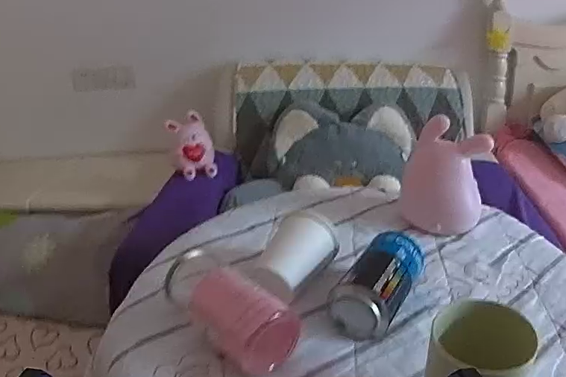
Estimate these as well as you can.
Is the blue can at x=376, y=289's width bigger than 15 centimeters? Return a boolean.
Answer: False
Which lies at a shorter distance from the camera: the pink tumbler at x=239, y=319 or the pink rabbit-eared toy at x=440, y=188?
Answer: The pink tumbler.
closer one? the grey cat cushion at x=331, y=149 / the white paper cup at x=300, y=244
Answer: The white paper cup.
